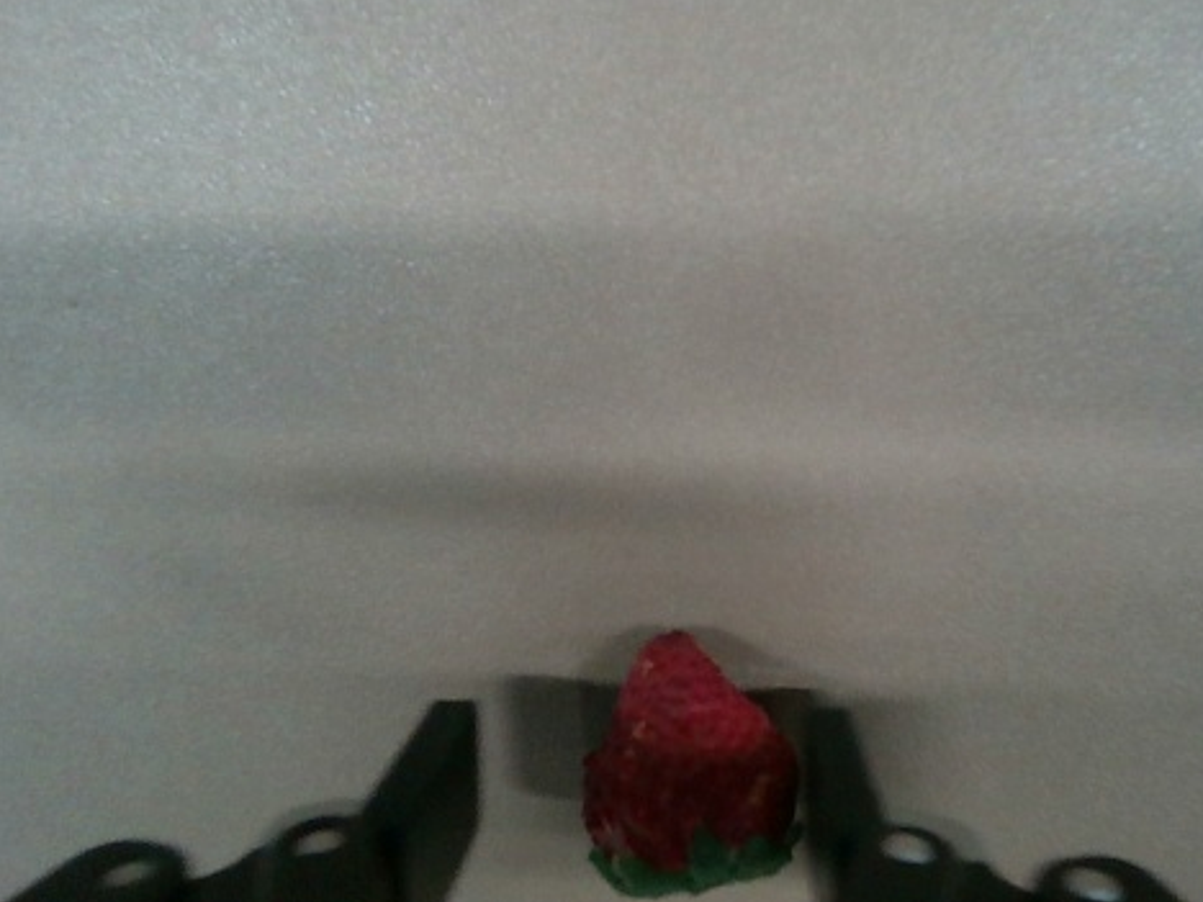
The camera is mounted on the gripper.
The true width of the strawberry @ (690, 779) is 3.0 centimetres.
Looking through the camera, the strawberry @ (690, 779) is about 13.6 centimetres away.
